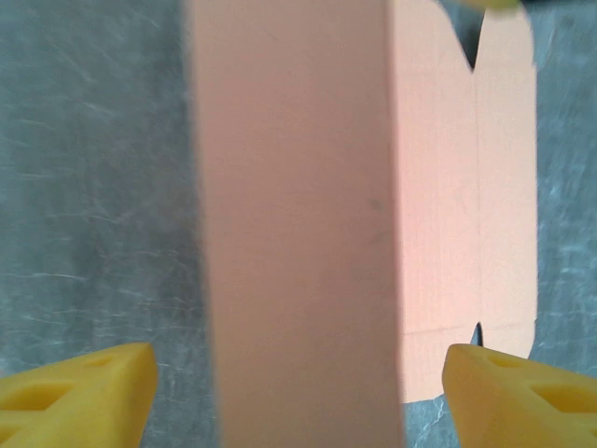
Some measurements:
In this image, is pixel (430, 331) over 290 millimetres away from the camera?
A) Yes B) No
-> B
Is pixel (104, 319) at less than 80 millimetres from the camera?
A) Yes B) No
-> B
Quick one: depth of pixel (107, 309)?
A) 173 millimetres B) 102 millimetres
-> A
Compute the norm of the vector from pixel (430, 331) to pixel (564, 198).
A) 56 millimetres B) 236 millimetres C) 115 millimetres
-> C
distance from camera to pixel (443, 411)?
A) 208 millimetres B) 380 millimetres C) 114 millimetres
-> A
